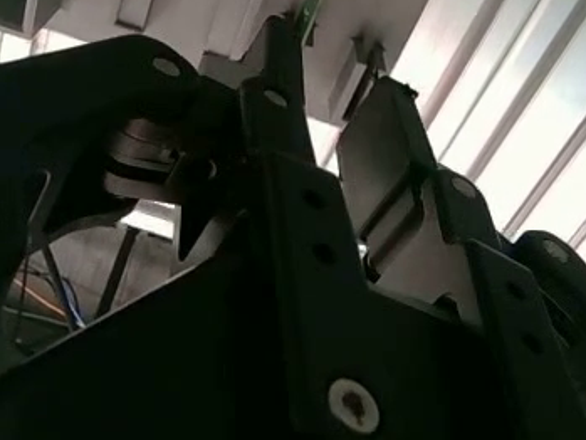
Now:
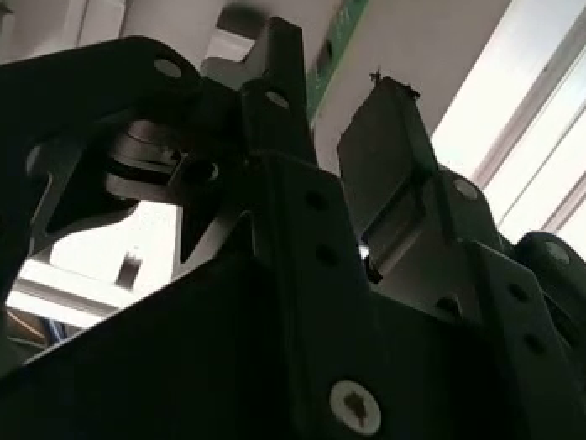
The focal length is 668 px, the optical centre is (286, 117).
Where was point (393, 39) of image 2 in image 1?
out of view
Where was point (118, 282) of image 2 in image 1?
hidden
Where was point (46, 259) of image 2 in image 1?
hidden
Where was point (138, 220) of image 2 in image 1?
hidden
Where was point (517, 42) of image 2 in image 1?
out of view
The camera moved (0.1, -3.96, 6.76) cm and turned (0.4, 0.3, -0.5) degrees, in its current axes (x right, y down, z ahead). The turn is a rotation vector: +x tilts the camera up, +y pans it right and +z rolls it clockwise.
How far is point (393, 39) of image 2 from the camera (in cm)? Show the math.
Match in image 1: out of view, so can't triangulate
Depth: about 23.0 cm
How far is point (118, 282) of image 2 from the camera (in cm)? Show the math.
Match in image 1: hidden, so can't triangulate
Depth: about 31.0 cm
